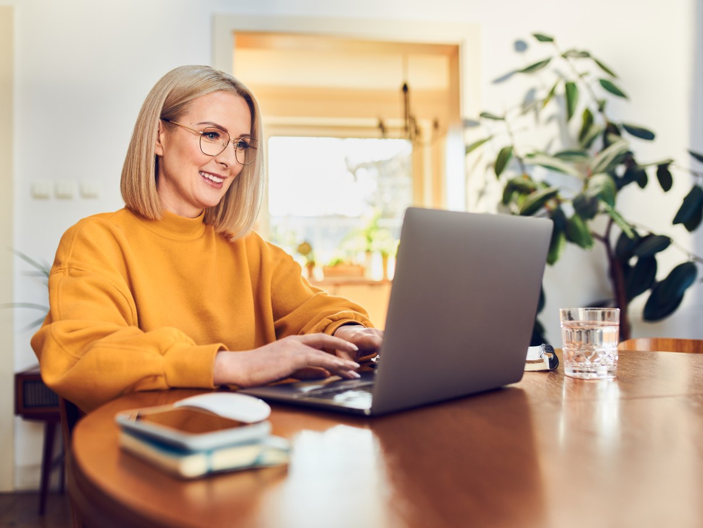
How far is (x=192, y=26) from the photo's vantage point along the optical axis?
3269mm

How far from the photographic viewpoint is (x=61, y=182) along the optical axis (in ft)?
10.3

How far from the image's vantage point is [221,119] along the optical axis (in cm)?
145

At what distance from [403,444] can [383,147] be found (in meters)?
6.22

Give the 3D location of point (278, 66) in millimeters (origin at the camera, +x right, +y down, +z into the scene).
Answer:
(-636, -1707, 5609)

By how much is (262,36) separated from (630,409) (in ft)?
9.73

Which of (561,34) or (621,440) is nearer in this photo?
(621,440)

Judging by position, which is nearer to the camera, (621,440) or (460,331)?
(621,440)

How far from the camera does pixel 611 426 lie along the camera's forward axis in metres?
0.73

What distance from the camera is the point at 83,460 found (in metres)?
0.59

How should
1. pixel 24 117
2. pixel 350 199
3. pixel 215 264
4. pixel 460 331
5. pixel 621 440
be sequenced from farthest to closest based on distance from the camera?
pixel 350 199
pixel 24 117
pixel 215 264
pixel 460 331
pixel 621 440

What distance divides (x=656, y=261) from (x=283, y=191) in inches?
161

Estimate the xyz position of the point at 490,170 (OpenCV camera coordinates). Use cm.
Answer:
(73, -49, 341)

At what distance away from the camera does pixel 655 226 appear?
347cm

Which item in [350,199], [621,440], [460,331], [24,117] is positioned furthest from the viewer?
[350,199]

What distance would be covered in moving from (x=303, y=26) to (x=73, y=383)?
109 inches

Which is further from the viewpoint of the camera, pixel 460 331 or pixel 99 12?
pixel 99 12

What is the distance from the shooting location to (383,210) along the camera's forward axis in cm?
660

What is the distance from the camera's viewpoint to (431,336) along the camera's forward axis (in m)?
0.81

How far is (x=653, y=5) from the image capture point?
3538 millimetres

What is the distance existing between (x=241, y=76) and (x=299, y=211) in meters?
1.42

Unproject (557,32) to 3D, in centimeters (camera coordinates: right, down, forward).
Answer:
(111, -125, 349)

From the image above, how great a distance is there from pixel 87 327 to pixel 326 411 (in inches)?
15.6
